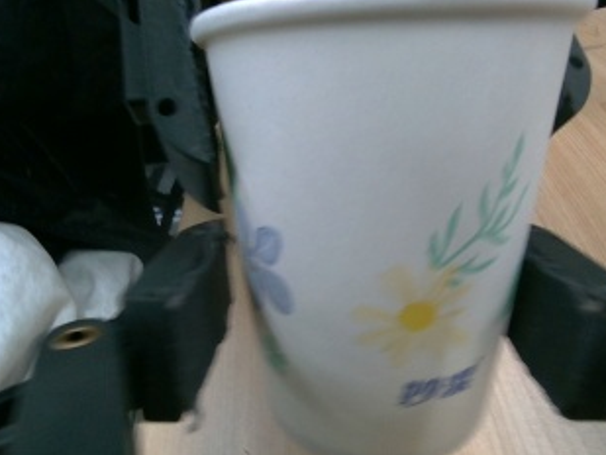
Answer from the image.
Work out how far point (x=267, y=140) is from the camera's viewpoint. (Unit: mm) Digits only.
66
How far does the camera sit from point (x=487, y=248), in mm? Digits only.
69
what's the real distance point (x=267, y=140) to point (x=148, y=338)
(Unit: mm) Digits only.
37
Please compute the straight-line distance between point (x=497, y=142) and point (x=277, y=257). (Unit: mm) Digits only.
39
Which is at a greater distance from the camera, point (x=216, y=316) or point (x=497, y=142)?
point (x=216, y=316)
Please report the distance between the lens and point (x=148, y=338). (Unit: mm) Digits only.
69
